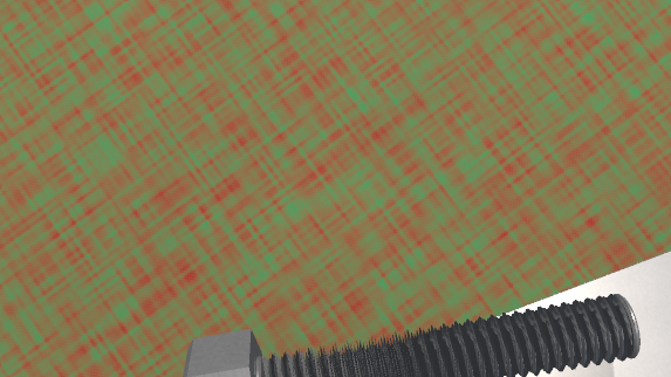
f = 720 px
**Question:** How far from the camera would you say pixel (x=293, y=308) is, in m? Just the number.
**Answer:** 0.186

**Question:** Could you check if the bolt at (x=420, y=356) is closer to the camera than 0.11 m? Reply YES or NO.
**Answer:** NO.

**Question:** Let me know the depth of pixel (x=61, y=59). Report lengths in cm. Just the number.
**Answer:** 19.4

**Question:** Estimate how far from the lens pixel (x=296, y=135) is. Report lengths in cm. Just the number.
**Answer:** 19.1

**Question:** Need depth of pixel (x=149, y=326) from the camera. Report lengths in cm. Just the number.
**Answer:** 18.6

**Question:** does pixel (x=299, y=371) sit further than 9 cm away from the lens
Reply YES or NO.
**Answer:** YES.

